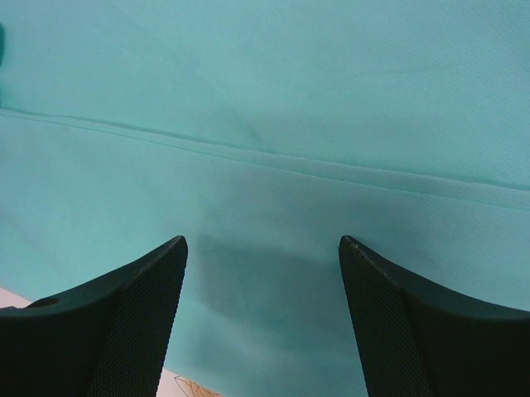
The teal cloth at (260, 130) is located 0.057 meters from the end effector's fingertips.
